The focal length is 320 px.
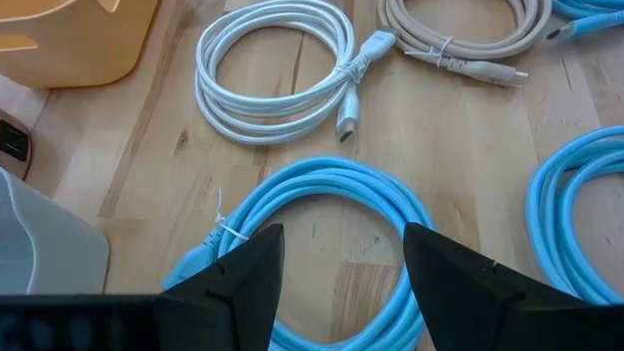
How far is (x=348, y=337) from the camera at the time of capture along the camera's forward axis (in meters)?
0.180

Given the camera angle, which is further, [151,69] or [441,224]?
[151,69]

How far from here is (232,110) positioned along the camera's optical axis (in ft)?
0.824

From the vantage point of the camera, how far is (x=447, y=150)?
22.8cm

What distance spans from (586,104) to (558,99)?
0.018 meters

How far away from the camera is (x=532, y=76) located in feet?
0.817

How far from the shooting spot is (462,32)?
277 millimetres

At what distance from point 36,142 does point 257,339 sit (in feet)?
0.991

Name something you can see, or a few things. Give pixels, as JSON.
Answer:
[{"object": "blue cable", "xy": [331, 196]}]

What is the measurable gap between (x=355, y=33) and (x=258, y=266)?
0.877ft

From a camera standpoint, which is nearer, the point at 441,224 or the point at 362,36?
the point at 441,224

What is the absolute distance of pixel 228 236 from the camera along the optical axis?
0.198m

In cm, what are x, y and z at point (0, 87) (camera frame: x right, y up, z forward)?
(-29.8, 8.5, 30.9)

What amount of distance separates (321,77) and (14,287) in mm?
266

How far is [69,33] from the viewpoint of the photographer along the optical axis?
23.7 cm

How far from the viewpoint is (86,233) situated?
0.199m

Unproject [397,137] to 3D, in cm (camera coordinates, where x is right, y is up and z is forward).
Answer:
(6.3, 2.8, 23.7)

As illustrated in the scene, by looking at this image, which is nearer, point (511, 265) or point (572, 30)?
point (511, 265)
